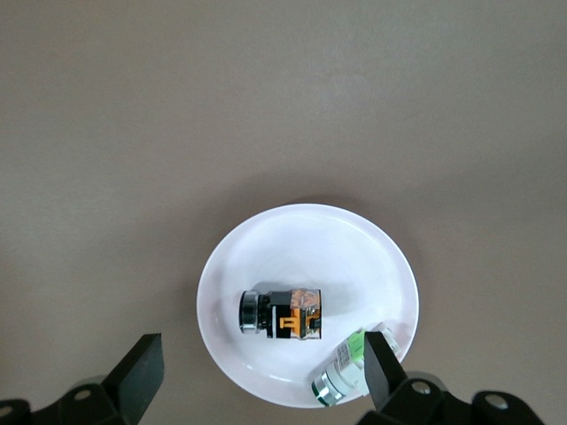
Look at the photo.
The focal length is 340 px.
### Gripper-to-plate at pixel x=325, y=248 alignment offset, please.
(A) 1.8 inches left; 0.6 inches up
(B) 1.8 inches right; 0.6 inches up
(B)

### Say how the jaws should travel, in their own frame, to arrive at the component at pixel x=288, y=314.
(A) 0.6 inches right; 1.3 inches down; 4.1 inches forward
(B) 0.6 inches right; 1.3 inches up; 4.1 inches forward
(A)

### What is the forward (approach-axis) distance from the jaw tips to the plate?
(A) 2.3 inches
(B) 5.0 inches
(B)

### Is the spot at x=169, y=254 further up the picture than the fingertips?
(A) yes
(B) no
(A)

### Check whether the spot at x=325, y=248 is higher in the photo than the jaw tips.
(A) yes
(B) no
(A)

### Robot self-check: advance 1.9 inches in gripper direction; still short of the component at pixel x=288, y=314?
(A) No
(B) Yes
(B)

